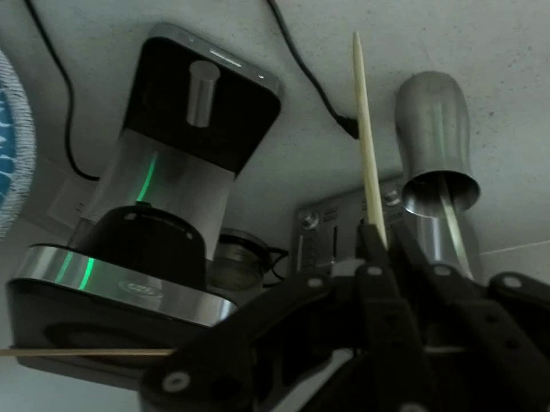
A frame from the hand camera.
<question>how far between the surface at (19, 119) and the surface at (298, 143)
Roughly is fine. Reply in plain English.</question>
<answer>The 3D distance between the surface at (19, 119) and the surface at (298, 143) comes to 35 cm.</answer>
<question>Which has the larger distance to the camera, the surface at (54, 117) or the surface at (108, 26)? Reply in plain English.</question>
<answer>Given the surface at (54, 117) and the surface at (108, 26), the farther one from the lens is the surface at (54, 117).</answer>
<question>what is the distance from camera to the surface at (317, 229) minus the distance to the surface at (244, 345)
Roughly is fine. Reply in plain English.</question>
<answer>Subtracting the depth of the surface at (244, 345) from that of the surface at (317, 229) gives 57 cm.</answer>
